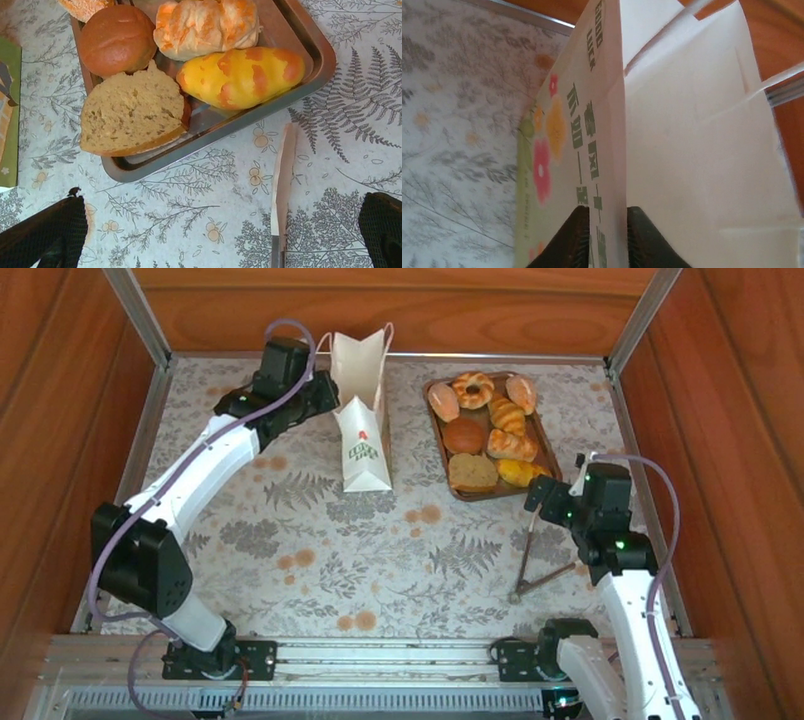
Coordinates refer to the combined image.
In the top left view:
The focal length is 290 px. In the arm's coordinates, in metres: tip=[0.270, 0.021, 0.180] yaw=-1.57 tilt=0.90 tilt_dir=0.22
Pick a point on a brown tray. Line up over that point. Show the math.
Brown tray: at (318, 56)
Where the gripper would land: (275, 224)
Error right in the image: about 0.053 m
Error up in the image: about 0.148 m
Image right, in the arm's axes = (cos(yaw), sin(yaw)) = (cos(-1.57), sin(-1.57)) = (0.001, -1.000)
Image up, in the arm's axes = (-sin(yaw), cos(yaw)) = (1.000, 0.001)
Move = error right * image right + error up * image up = 0.053 * (0.001, -1.000) + 0.148 * (1.000, 0.001) = (0.148, -0.053) m
Goal = tip + move = (0.270, 0.021) + (0.148, -0.053) = (0.418, -0.032) m
Distance to move = sqrt(0.148^2 + (-0.053)^2) = 0.157 m
Already lined up (within 0.02 m)? 0.157 >= 0.02, so no
